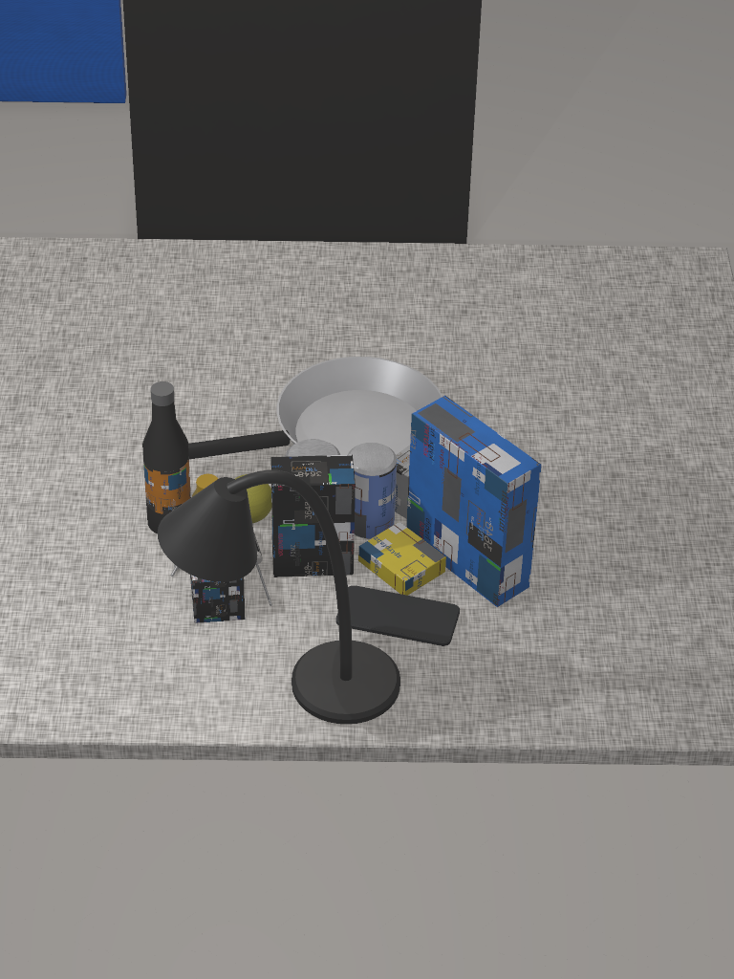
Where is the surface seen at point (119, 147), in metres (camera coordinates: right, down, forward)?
(-0.549, -0.759, 4.718)

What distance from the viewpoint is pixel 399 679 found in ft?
8.698

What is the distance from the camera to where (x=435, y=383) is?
3113mm

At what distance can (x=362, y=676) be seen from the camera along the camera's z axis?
2.648 meters

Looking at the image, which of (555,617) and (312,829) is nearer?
(555,617)

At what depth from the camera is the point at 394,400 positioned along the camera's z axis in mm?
3077

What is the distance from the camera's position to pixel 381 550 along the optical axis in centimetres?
280.3

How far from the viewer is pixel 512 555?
8.940 ft

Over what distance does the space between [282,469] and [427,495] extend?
0.200 m

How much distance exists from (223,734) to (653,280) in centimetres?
114.0

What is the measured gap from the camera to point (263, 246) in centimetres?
336.3

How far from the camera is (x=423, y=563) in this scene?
2786mm

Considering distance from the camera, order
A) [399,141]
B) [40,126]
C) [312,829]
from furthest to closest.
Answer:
[40,126], [399,141], [312,829]

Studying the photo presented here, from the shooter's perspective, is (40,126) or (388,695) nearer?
(388,695)

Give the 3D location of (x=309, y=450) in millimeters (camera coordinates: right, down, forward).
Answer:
(-77, -52, 2826)

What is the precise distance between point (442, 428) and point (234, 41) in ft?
5.466

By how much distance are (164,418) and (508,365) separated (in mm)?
631
